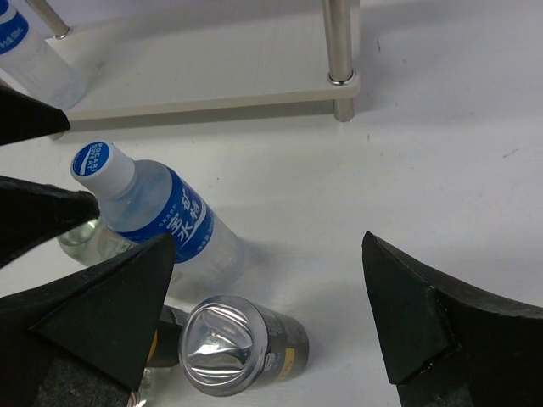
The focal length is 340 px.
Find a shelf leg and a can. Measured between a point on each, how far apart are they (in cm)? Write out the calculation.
Shelf leg: pixel (344, 63), depth ≈ 34.3 cm
Can: pixel (238, 345), depth ≈ 18.7 cm
Difference in the image plane ≈ 24.1 cm
Depth difference = 34.3 - 18.7 = 15.6 cm
Total distance = √(difference in the image plane² + depth difference²) = √(24.1² + 15.6²) = 28.7 cm
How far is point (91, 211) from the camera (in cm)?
15.4
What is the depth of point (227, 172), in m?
0.427
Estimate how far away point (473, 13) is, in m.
0.456
